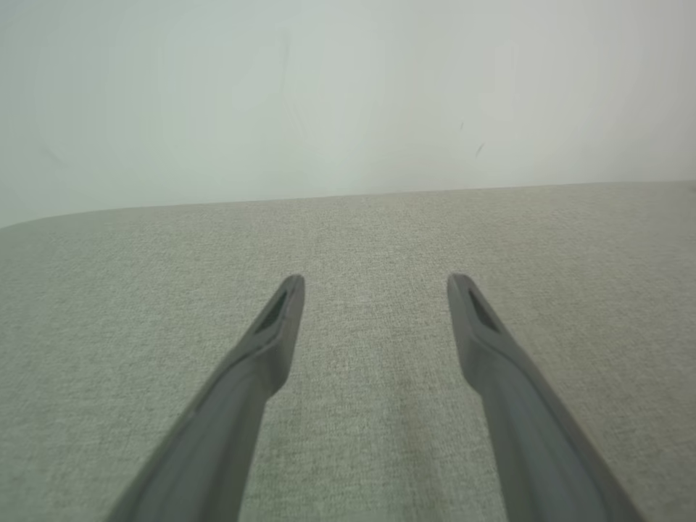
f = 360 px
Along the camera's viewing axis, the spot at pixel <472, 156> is 53.1 cm out.
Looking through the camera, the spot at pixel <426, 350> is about 17.9 cm away.
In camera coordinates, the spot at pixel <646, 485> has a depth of 12.2 cm.
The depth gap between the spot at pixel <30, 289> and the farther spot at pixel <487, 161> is 28.9 cm.
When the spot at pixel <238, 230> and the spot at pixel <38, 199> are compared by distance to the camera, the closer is the spot at pixel <238, 230>.
